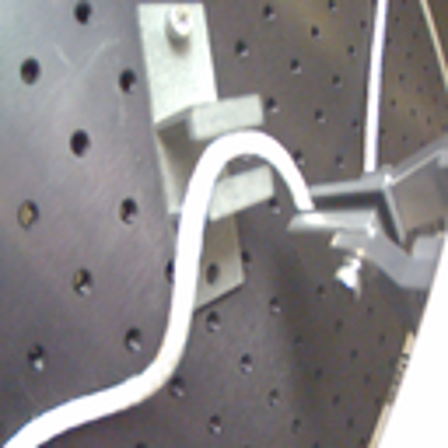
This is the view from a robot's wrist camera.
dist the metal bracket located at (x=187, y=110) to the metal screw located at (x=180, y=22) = 37 mm
